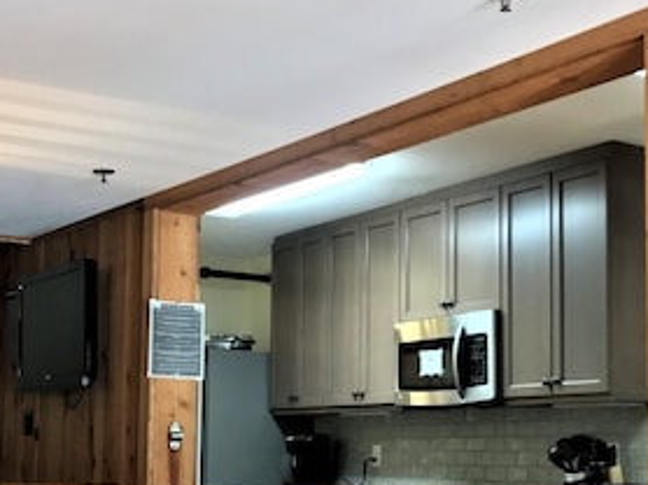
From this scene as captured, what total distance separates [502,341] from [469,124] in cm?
142

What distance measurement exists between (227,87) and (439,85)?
645 millimetres

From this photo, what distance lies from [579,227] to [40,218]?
8.64ft

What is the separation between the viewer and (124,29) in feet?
10.3

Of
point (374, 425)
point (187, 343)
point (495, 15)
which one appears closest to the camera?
point (495, 15)

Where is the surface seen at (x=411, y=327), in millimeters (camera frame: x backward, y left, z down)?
(-5357, -403, 392)

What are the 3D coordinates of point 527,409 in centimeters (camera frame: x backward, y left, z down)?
(-517, -91, 75)

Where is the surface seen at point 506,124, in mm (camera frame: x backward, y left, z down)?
(-4294, -668, -426)

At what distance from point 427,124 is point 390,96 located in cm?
16

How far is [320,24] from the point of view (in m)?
3.09

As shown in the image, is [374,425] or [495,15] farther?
[374,425]

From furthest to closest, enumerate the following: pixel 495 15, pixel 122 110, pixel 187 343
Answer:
pixel 187 343 > pixel 122 110 > pixel 495 15

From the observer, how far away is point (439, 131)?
3.81 metres

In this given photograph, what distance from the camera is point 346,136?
4044mm

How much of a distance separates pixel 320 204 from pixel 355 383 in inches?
35.5

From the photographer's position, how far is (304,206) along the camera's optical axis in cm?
567

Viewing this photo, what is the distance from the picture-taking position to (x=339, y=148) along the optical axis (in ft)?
13.5

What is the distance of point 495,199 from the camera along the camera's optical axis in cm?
502

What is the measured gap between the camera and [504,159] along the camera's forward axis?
15.8 ft

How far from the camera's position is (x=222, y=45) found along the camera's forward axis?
10.7 ft

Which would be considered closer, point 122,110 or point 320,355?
point 122,110

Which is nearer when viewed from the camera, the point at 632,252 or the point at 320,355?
the point at 632,252

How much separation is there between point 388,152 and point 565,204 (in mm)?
918
